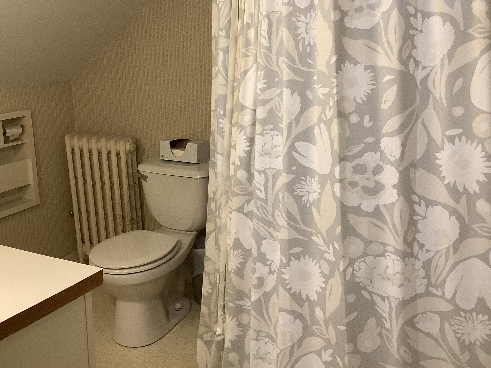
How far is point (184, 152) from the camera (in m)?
2.72
